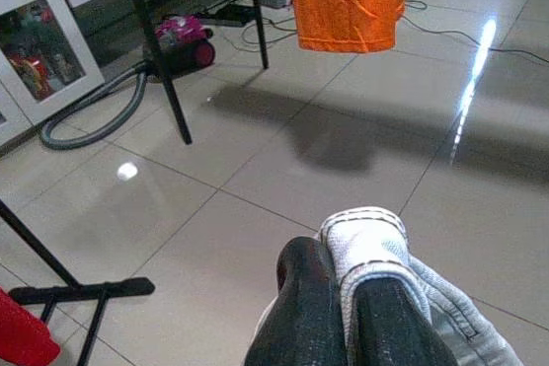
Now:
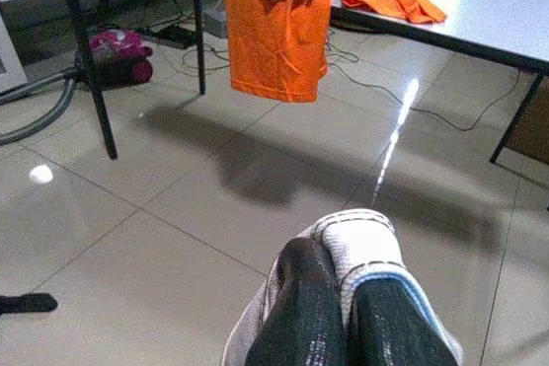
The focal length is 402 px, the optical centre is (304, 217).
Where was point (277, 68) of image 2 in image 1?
[349, 15]
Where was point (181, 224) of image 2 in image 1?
[260, 201]
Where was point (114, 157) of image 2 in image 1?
[189, 142]
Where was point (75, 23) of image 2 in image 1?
[138, 11]
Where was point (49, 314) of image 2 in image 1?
[149, 296]
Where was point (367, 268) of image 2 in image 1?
on the gripper
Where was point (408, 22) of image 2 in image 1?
out of view
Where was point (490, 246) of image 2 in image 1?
out of view
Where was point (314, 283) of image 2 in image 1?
on the gripper
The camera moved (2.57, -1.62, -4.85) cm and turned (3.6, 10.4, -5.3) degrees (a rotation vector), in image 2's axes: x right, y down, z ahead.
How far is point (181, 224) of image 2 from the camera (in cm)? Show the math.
Match in image 1: (260, 201)
Lens distortion: small
With the camera's turn undone = (260, 201) rotated by (-3.6, -10.4, 5.3) degrees = (185, 219)
Parallax in y = 219 − 224 = -5 px, too small to triangulate
Depth ≈ 114.4 cm
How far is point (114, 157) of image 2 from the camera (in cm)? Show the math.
Match in image 1: (189, 142)
Lens distortion: small
With the camera's turn undone = (189, 142) rotated by (-3.6, -10.4, 5.3) degrees = (114, 149)
Parallax in y = 149 − 157 = -8 px, too small to triangulate
Depth ≈ 129.6 cm
